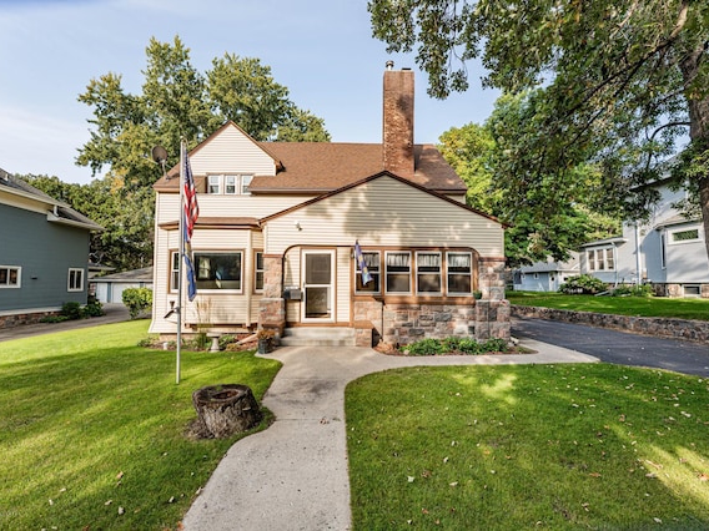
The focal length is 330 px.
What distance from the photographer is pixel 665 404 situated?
547cm

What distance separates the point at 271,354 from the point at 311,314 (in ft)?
7.15

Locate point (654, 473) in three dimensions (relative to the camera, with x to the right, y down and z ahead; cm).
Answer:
(335, 232, 372)

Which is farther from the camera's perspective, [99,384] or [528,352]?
[528,352]

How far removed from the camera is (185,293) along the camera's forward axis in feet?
38.4

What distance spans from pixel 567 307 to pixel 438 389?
1482 cm

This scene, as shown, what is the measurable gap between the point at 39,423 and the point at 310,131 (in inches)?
1127

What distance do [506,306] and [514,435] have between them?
6412 mm

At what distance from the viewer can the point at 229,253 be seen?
11.6 m

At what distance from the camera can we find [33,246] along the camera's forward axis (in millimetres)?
17265

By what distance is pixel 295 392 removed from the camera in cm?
620

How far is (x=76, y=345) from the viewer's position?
10169 mm

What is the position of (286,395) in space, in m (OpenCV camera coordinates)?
(-1.27, 2.42, 6.01)

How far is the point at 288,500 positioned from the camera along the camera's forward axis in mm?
3216

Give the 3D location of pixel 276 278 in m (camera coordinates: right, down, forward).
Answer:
(-2.49, 0.42, 10.26)

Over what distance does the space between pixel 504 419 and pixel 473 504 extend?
6.84 ft

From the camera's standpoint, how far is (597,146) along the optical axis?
8.19 meters

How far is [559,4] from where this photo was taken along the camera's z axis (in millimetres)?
4372

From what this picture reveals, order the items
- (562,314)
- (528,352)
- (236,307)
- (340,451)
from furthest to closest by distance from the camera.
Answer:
(562,314) > (236,307) > (528,352) > (340,451)

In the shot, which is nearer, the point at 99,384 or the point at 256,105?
the point at 99,384

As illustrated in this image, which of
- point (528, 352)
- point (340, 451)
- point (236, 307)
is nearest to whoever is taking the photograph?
point (340, 451)

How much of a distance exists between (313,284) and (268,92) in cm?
2410
